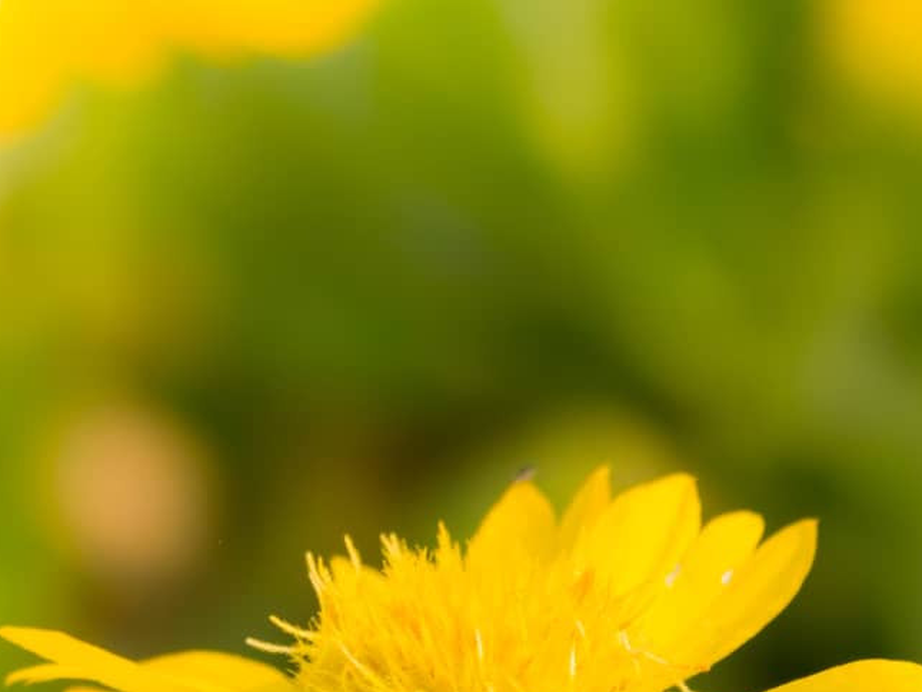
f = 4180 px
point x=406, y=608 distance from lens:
12.6 inches
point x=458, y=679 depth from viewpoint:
12.5 inches
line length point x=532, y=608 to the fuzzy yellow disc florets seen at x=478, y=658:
0.3 inches
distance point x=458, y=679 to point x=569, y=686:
0.3 inches
